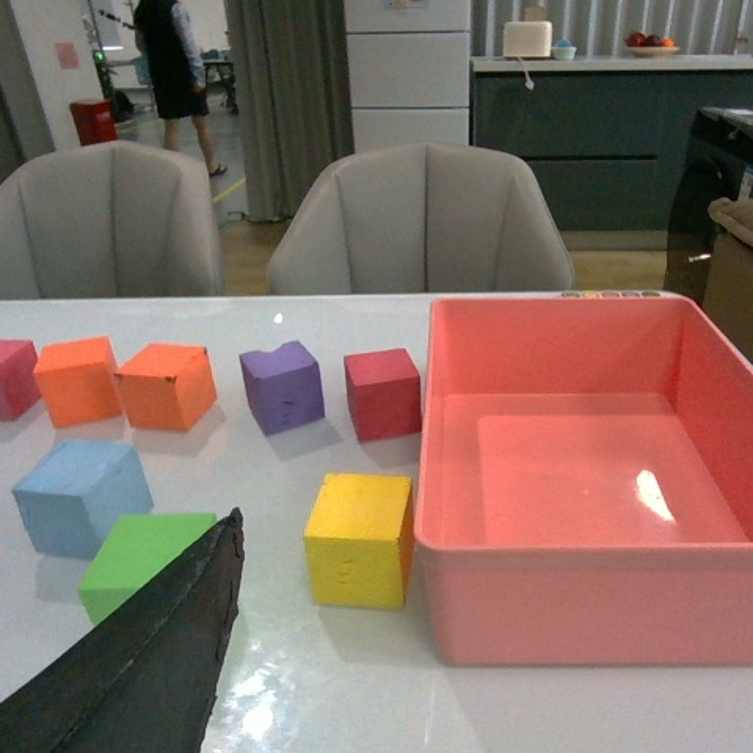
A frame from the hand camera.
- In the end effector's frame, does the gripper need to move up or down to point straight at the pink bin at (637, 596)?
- Move the gripper down.
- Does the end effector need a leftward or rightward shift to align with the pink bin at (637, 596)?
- Right, as far as I can tell.
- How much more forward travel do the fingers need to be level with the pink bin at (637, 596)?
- Around 6.0 inches to go.
